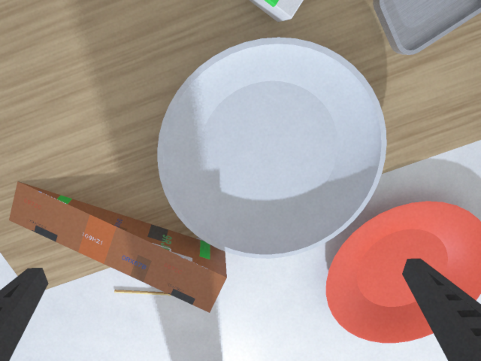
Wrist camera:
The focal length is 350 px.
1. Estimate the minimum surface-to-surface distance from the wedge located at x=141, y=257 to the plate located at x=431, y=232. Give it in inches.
4
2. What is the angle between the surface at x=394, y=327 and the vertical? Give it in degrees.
68
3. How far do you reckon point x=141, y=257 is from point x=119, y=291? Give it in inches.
3
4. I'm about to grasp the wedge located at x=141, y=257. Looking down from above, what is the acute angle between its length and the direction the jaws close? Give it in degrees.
23
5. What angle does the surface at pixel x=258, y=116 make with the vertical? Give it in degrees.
90
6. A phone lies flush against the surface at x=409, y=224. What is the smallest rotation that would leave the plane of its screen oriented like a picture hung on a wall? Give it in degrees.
65
